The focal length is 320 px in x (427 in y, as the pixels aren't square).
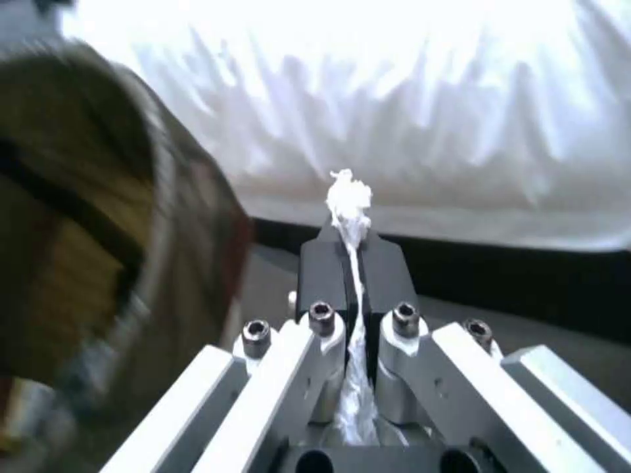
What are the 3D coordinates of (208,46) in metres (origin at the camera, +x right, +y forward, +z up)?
(-0.185, 0.540, 0.241)

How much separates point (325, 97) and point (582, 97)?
30.9cm

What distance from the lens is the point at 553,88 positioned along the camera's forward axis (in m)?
0.365

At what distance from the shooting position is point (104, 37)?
2.076 feet

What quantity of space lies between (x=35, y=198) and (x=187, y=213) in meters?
0.194

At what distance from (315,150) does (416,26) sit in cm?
19.0

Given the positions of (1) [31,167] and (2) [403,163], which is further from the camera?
(2) [403,163]

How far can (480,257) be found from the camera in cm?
51.6

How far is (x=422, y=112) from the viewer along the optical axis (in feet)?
1.376

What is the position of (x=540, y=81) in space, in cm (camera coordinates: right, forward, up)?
(25.9, 36.9, 13.4)

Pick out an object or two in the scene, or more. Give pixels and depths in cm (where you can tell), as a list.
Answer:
- bin [98, 230]: 35.9 cm
- crumpled white tissue [349, 200]

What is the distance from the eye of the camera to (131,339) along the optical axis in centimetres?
19.1

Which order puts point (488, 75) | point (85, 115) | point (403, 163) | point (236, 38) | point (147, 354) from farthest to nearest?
1. point (236, 38)
2. point (403, 163)
3. point (488, 75)
4. point (85, 115)
5. point (147, 354)

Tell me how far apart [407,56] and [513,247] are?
248 millimetres

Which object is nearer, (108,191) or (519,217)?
(108,191)

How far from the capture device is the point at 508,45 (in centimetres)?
37.9

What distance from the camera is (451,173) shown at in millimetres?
430

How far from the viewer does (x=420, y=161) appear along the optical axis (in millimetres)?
439
